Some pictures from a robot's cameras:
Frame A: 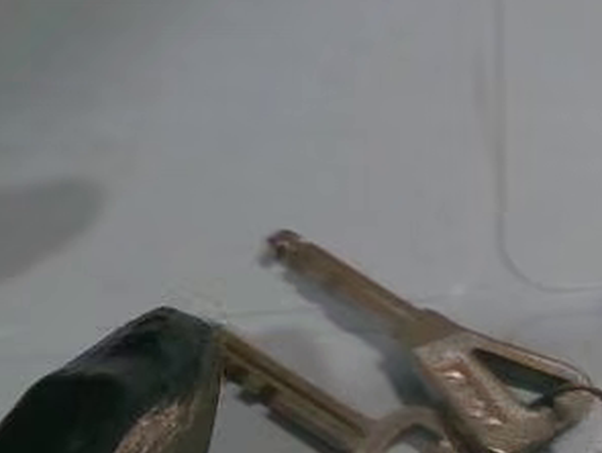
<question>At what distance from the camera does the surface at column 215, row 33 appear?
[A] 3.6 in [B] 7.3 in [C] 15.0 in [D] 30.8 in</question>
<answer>[B] 7.3 in</answer>
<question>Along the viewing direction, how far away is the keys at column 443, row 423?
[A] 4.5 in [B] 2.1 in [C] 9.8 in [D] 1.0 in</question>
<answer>[A] 4.5 in</answer>
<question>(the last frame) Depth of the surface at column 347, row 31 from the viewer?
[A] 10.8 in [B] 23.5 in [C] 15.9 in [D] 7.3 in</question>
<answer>[D] 7.3 in</answer>
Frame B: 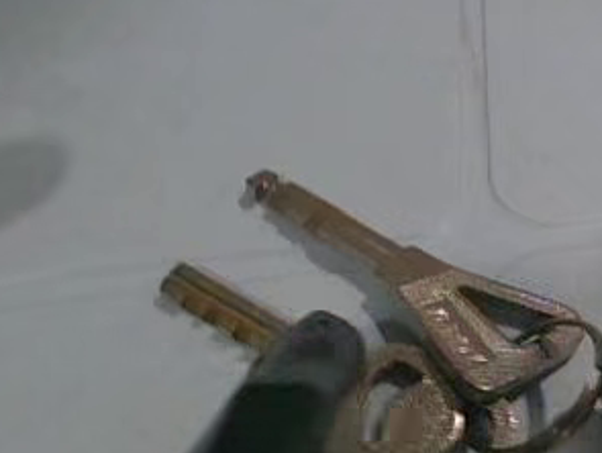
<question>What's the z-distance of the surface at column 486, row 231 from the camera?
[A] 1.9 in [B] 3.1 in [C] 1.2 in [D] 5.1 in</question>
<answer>[D] 5.1 in</answer>
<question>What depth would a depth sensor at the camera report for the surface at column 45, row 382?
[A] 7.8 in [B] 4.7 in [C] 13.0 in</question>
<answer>[B] 4.7 in</answer>
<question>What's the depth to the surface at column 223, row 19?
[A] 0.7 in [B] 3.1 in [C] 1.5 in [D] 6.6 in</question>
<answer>[D] 6.6 in</answer>
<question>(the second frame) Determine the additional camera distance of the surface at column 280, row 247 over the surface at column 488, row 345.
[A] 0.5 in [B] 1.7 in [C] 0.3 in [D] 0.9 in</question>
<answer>[D] 0.9 in</answer>
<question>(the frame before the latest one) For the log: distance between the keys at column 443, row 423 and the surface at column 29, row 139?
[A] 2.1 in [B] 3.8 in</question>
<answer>[B] 3.8 in</answer>
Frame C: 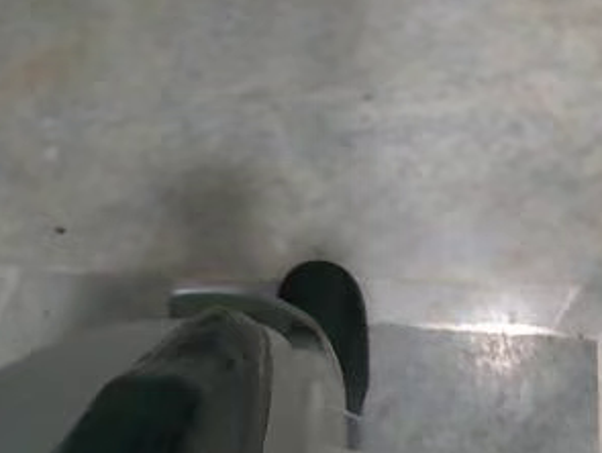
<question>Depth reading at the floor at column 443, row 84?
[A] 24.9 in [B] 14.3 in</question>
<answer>[A] 24.9 in</answer>
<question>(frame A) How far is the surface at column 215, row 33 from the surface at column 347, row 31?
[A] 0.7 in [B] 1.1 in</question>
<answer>[B] 1.1 in</answer>
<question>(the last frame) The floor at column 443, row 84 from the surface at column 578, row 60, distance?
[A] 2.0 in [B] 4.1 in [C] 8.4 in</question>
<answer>[B] 4.1 in</answer>
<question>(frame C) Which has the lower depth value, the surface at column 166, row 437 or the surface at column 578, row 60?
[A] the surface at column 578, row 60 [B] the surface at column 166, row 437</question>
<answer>[B] the surface at column 166, row 437</answer>
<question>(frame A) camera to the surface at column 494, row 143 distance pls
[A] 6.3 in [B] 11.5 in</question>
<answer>[A] 6.3 in</answer>
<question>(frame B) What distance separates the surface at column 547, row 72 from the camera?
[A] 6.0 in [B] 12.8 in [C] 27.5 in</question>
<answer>[A] 6.0 in</answer>
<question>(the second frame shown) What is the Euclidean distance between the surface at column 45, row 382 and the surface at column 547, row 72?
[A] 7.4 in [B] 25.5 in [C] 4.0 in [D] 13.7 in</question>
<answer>[C] 4.0 in</answer>
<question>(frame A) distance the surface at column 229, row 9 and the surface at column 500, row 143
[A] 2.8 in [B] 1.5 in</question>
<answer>[A] 2.8 in</answer>
